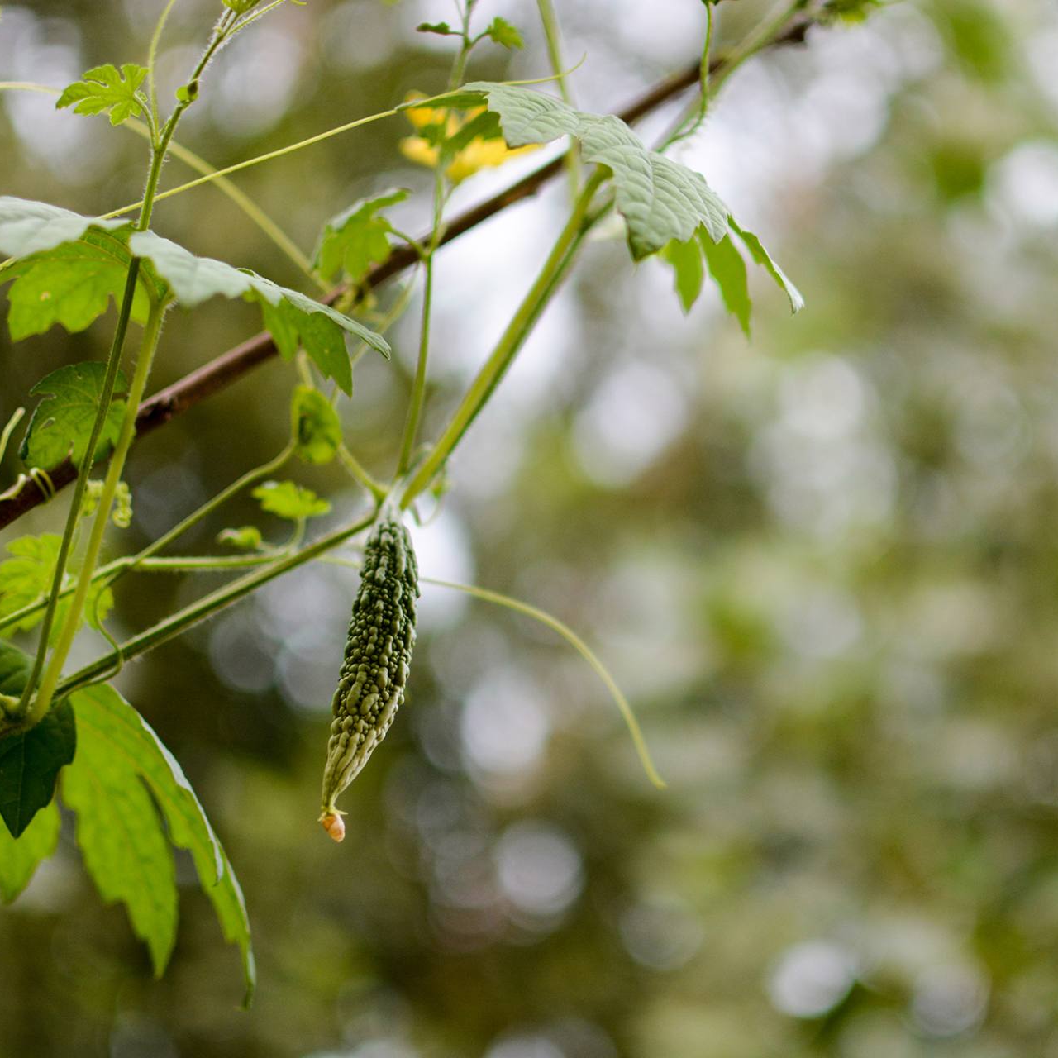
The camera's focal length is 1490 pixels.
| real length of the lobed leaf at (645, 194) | 70 millimeters |
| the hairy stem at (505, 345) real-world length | 83 millimeters |
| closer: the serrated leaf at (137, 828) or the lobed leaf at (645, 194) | the lobed leaf |
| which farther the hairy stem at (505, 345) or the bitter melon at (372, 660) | the hairy stem |
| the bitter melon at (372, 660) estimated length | 56 millimeters |
